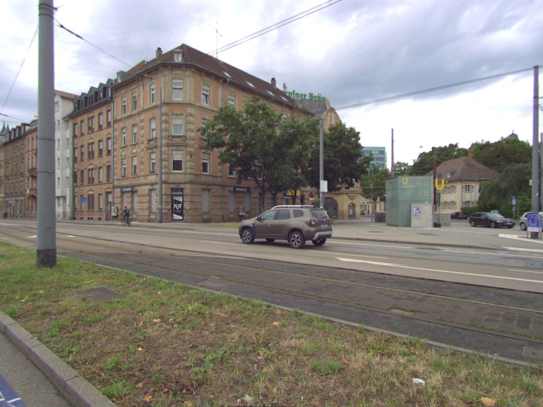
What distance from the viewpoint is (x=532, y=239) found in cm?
1791

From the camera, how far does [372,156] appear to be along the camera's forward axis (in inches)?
1680

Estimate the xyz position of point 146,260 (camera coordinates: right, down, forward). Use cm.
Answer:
(-363, 162, 965)

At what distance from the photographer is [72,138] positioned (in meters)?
44.7

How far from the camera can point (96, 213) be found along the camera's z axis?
41921 mm

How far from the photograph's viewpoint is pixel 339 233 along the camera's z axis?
497 inches

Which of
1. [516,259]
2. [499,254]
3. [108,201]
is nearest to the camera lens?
[516,259]

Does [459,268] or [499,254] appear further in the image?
[499,254]

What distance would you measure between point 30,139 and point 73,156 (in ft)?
69.2

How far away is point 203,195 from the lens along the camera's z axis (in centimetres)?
3491

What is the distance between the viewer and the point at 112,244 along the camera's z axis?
14.5m

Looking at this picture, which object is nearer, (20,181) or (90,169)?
(90,169)

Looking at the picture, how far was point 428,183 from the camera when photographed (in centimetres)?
2845

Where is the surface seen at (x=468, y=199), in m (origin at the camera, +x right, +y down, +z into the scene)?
(39.31, -0.74, 69.80)

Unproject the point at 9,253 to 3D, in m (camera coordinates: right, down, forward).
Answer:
(-8.29, 1.54, 10.31)

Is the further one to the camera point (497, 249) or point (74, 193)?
point (74, 193)

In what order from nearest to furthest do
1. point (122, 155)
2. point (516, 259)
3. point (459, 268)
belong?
point (459, 268), point (516, 259), point (122, 155)

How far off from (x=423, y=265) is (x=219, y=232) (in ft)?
53.6

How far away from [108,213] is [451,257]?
39.1 meters

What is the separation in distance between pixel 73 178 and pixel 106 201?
833 cm

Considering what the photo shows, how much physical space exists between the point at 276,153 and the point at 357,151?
13147mm

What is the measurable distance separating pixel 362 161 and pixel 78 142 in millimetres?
38212

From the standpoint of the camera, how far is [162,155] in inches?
1301
